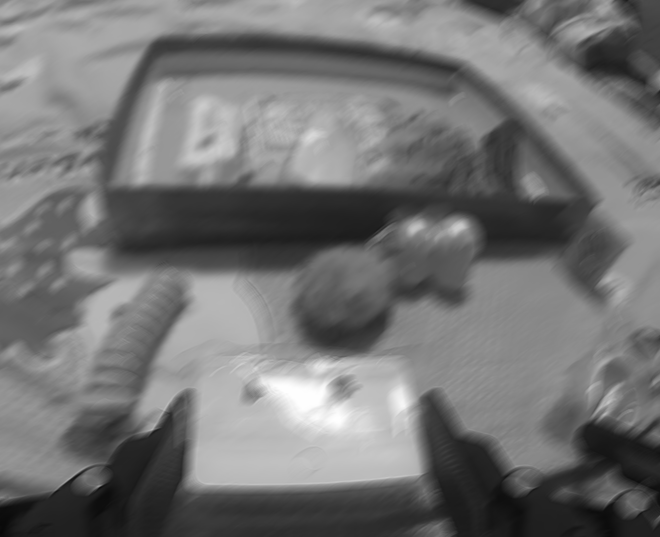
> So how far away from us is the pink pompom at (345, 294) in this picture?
The depth is 6.0 inches.
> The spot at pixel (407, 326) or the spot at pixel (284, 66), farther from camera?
Looks like the spot at pixel (284, 66).
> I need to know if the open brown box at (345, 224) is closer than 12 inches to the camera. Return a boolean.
True
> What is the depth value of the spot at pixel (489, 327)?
Somewhere near 7.4 inches.
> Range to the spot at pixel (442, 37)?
Looks like 21.2 inches.
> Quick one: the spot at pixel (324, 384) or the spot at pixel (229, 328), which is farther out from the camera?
That's the spot at pixel (229, 328).
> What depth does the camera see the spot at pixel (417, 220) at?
Looks like 7.2 inches.
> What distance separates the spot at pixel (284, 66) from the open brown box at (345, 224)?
About 8.7 inches.
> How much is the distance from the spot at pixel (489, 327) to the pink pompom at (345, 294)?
I'd say 3.3 inches.
